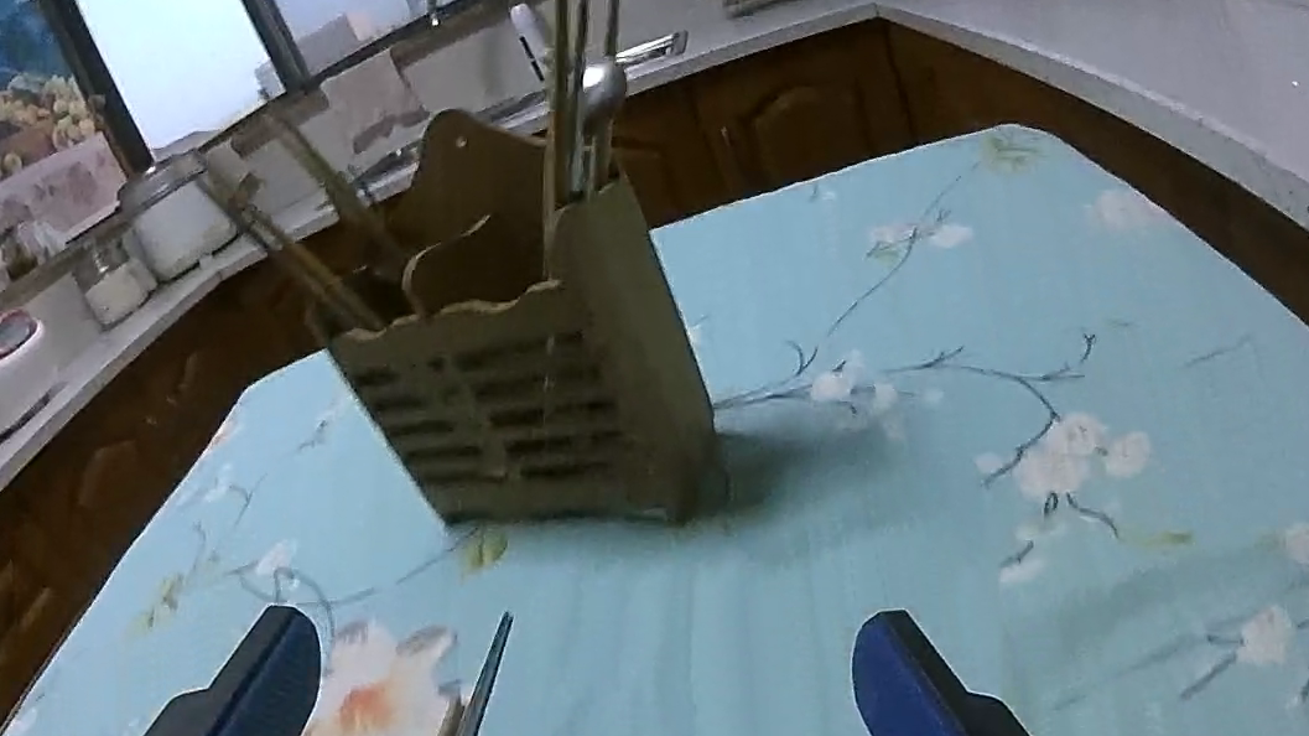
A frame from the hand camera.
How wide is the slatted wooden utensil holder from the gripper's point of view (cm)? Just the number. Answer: 14.6
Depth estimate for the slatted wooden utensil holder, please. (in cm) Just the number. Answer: 31.2
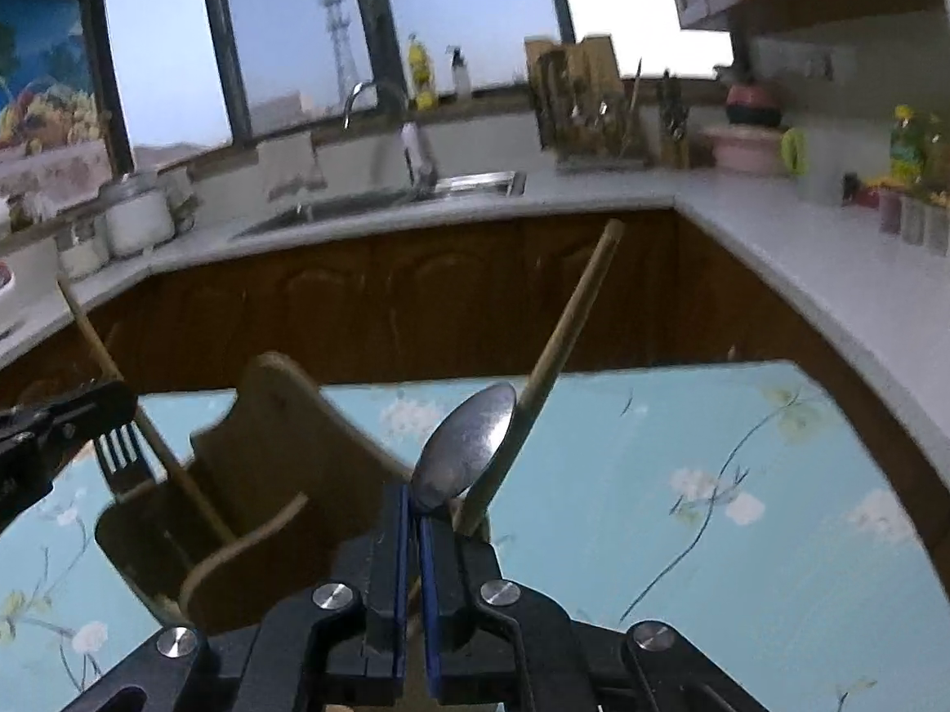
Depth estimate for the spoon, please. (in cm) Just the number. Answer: 11.0
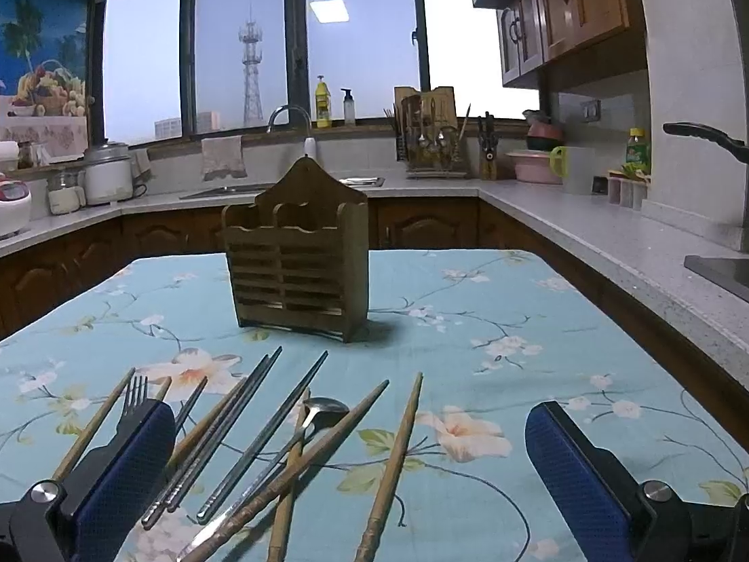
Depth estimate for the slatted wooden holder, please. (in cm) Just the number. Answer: 41.7
